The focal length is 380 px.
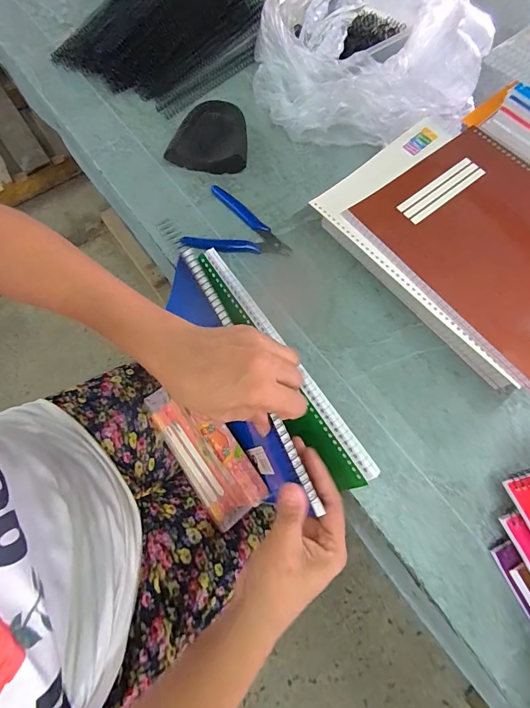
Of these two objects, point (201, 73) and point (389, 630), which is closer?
point (201, 73)

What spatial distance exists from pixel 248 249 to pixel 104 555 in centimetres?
34.4

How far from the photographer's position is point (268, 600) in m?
0.296

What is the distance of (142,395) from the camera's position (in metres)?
0.517

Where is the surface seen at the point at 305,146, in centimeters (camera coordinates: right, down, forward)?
(5.5, -28.1, 47.3)

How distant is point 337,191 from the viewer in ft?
1.263

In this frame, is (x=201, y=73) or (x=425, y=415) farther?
(x=201, y=73)

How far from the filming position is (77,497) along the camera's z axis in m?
0.381

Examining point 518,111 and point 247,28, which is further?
point 247,28

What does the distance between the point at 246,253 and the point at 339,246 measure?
0.110 m

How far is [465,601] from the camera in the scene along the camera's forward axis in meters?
0.355

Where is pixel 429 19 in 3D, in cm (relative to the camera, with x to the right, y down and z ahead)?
(20.8, -42.1, 42.5)

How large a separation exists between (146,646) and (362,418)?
311mm

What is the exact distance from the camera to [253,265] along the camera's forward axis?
0.424 m

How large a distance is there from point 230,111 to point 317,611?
1.231m

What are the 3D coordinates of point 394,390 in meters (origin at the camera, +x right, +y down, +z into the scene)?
(0.128, 0.031, 0.397)

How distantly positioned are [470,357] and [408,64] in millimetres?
364

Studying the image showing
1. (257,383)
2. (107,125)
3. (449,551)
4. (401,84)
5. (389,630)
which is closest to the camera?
(257,383)

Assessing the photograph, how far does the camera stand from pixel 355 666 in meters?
1.093

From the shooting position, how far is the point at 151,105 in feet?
1.570

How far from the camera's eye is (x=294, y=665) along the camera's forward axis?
1.112 metres

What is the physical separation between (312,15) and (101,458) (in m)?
0.640

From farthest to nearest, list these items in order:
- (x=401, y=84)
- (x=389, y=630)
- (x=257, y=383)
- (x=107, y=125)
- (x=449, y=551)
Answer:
(x=389, y=630), (x=107, y=125), (x=401, y=84), (x=449, y=551), (x=257, y=383)
